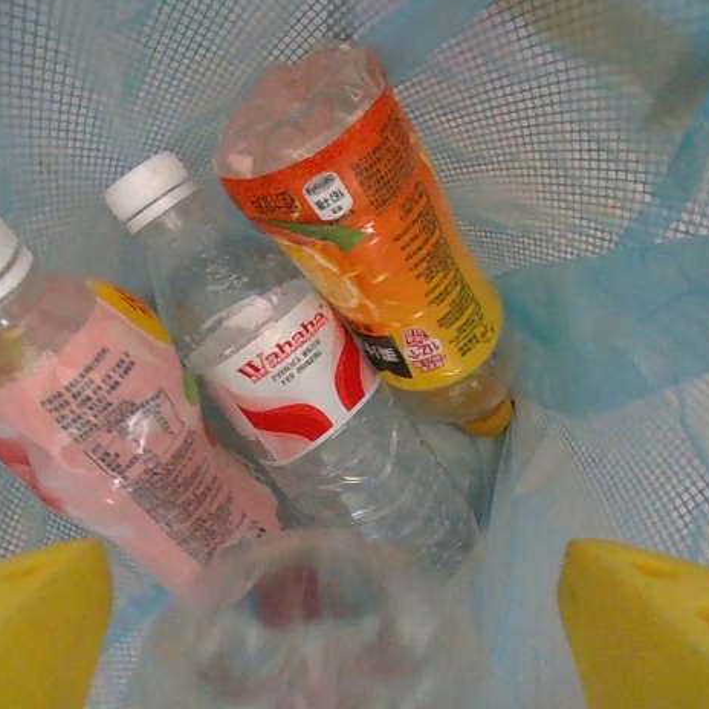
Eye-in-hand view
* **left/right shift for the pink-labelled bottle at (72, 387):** Left 7.5 centimeters
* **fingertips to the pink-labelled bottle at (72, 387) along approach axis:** 8.1 centimeters
